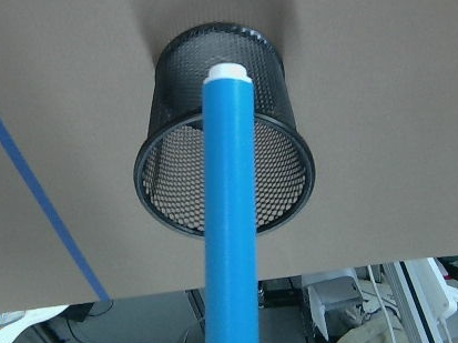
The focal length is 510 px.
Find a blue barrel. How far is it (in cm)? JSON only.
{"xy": [227, 91], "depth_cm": 14.6}
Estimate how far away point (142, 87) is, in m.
0.339
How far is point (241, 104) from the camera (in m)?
0.146
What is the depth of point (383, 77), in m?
0.329
